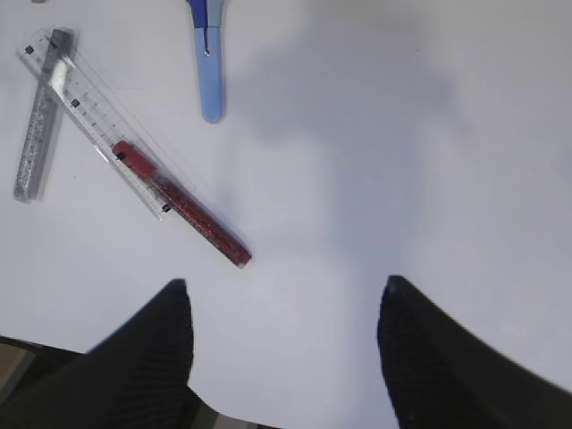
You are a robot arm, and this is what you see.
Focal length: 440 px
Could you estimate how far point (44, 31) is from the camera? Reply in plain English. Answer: Along the camera's viewing axis, point (44, 31) is 13.0 inches out.
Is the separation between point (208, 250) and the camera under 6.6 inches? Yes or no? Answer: No.
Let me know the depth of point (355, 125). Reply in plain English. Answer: In camera coordinates, point (355, 125) has a depth of 12.9 inches.
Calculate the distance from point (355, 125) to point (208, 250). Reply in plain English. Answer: The direct distance between point (355, 125) and point (208, 250) works out to 5.8 inches.
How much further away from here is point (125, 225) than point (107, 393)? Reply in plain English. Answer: The depth of point (125, 225) minus the depth of point (107, 393) comes out to 10.7 inches.
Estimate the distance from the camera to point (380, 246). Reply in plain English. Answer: Relative to the camera, point (380, 246) sits at a depth of 13.1 inches.
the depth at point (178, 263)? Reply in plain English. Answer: The z-distance from the camera to point (178, 263) is 13.4 inches.
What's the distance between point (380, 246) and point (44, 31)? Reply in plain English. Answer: The real-world distance between point (380, 246) and point (44, 31) is approximately 11.8 inches.
